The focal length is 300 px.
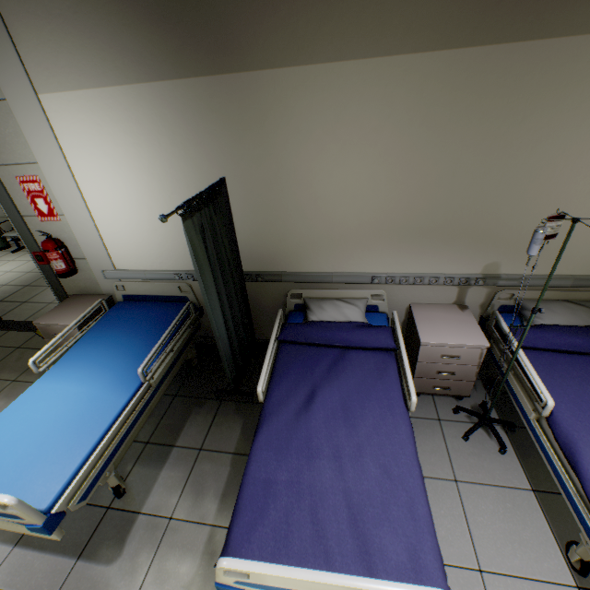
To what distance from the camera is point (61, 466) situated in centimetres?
187

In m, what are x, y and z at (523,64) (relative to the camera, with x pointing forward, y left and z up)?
(1.84, -1.43, 1.44)

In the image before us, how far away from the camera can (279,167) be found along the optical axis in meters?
2.40

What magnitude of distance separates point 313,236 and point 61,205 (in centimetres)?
250

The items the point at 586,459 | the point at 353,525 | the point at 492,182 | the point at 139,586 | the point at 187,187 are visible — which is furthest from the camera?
the point at 187,187

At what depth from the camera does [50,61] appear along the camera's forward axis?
225cm

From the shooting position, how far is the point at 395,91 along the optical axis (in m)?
2.02

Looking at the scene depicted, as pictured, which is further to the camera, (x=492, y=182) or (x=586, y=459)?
(x=492, y=182)

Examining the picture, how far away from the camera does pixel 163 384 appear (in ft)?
8.69

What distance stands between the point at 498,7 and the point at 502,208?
48.9 inches

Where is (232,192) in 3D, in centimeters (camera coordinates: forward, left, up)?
(258, 54, 90)

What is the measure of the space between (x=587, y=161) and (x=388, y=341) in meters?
1.87

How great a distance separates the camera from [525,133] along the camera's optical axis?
6.66ft

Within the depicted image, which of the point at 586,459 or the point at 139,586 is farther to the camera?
the point at 139,586

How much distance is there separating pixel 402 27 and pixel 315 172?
1.01m

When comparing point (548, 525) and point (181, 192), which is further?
point (181, 192)

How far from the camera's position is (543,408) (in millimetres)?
1890

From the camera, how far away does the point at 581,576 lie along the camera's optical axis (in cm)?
169

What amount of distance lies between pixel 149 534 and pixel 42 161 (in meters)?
3.20

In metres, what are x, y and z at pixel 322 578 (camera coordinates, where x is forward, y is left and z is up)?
(1.18, -0.11, -1.13)

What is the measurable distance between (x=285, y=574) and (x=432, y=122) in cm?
271

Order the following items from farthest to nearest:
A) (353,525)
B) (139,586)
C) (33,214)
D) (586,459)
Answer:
(33,214), (139,586), (586,459), (353,525)

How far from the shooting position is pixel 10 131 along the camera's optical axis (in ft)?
8.52
